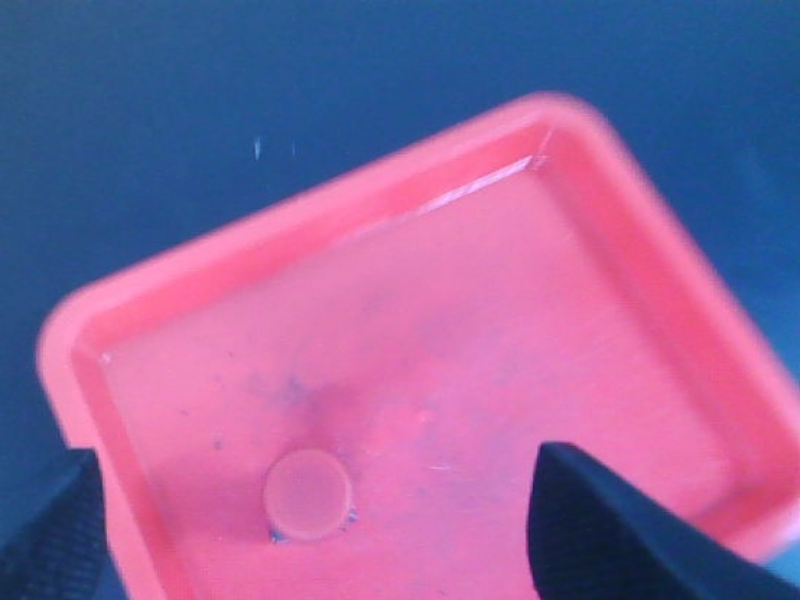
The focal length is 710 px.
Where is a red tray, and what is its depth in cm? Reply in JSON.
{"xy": [487, 294], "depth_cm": 41.4}
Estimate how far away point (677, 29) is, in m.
0.496
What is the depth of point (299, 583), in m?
0.356
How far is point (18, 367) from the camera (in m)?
0.389
